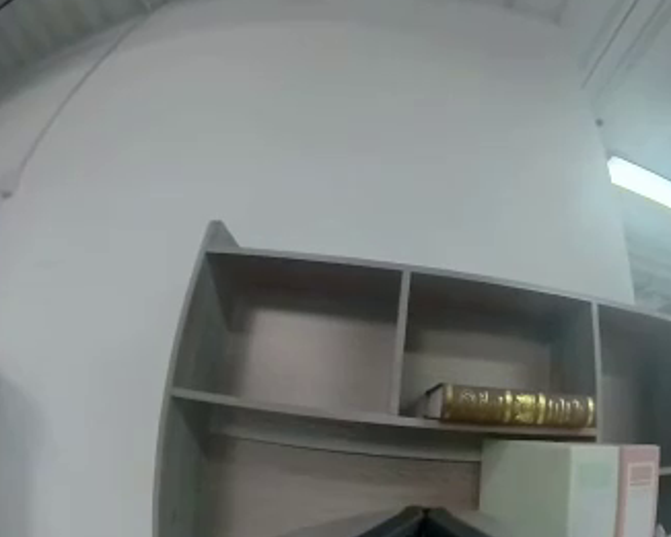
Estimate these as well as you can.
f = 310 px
1. What's the as-the-crow-flies distance from the surface at (169,247) to the surface at (427,356) (millimetres)? Answer in a sentence.
Measured in 3D, the distance from the surface at (169,247) to the surface at (427,356) is 581 mm.
2. What's the as-the-crow-flies distance from the surface at (634,142) to the surface at (268,196) (millimetres)? Answer in a sentence.
Measured in 3D, the distance from the surface at (634,142) to the surface at (268,196) is 2327 mm.
3. What's the as-the-crow-flies distance from the surface at (657,231) to the surface at (377,108) (millimetres)? Answer in a sentence.
Measured in 3D, the distance from the surface at (657,231) to the surface at (377,108) is 2946 mm.
4. Can you tell how far the surface at (511,284) is from the camera (millimetres)? Answer in a sentence.
The camera is separated from the surface at (511,284) by 410 mm.
5. Give me the depth of the surface at (268,196). Report lengths in millimetres. Answer in a sentence.
The z-distance from the camera to the surface at (268,196) is 710 mm.
6. What's the camera depth reading for the surface at (427,356) (millimetres)? Answer in a sentence.
The distance between the lens and the surface at (427,356) is 501 mm.
7. Compute the depth of the surface at (377,108) in camera coordinates. Report lengths in millimetres. Tell me briefly.
The surface at (377,108) sits 824 mm from the camera.
8. Check: the surface at (169,247) nearer than 420 mm to camera? Return a boolean.
False
